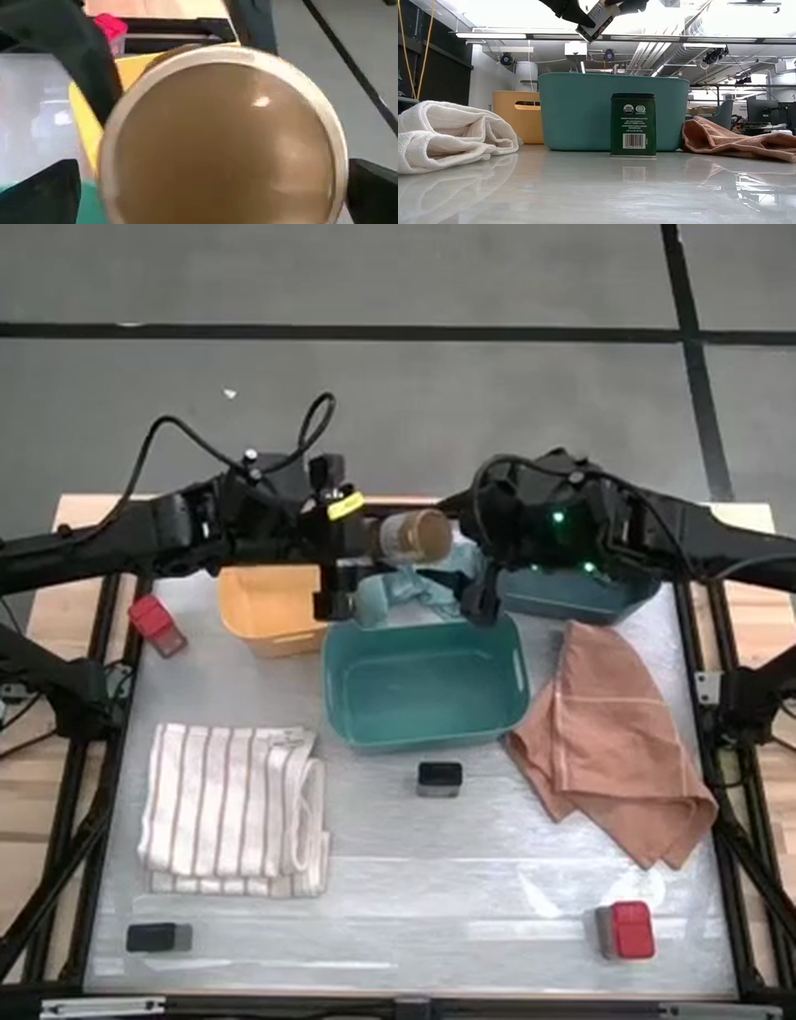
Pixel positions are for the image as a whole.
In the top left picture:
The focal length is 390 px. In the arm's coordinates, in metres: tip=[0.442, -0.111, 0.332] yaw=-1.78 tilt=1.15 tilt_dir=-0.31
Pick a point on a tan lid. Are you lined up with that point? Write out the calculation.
Tan lid: pixel (222, 173)
Where the gripper would land, going straight down: (218, 173)
Gap right in the picture ≈ -0.002 m
Gap up in the picture ≈ -0.006 m
Picture right, in the arm's axes = (cos(yaw), sin(yaw)) = (cos(-1.78), sin(-1.78)) = (-0.208, -0.978)
Picture up, in the arm's axes = (-sin(yaw), cos(yaw)) = (0.978, -0.208)
Move = gap right · picture right + gap up · picture up = -0.002 · (-0.208, -0.978) + (-0.006) · (0.978, -0.208) = (-0.005, 0.003) m
Target = tip + move = (0.442, -0.111) + (-0.005, 0.003) = (0.437, -0.108) m
Distance to move = √((-0.005)² + 0.003²) = 0.006 m
Lined up (within 0.02 m)? 0.006 < 0.02, so yes
